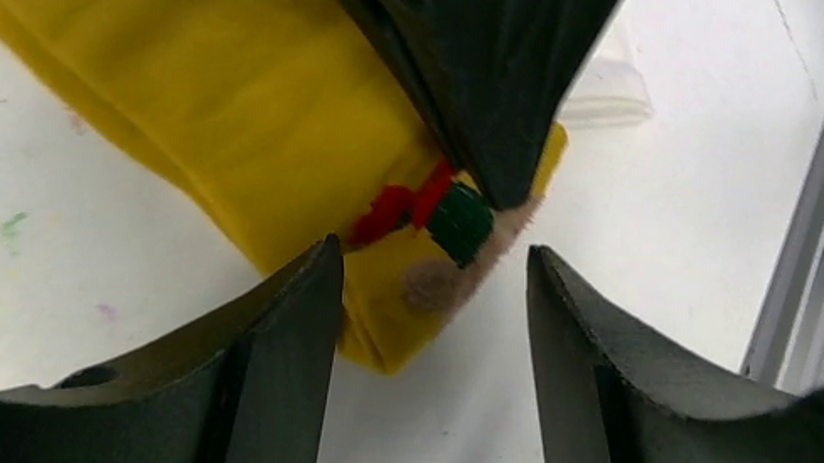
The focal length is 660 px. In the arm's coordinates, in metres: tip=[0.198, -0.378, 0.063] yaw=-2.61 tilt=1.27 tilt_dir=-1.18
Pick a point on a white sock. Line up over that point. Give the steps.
White sock: pixel (605, 91)
Spot straight below the gripper: (397, 277)
Gap right in the image: about 0.085 m
Gap up in the image: about 0.083 m
Image right, in the arm's axes = (cos(yaw), sin(yaw)) = (cos(-2.61), sin(-2.61)) = (-0.862, -0.507)
Image up, in the arm's axes = (-sin(yaw), cos(yaw)) = (0.507, -0.862)
Move = gap right * image right + gap up * image up = 0.085 * (-0.862, -0.507) + 0.083 * (0.507, -0.862) = (-0.031, -0.115) m
New position = tip + move = (0.198, -0.378) + (-0.031, -0.115) = (0.167, -0.493) m
Distance to move = sqrt((-0.031)^2 + (-0.115)^2) = 0.119 m
Already lined up (within 0.02 m)? 0.119 >= 0.02, so no
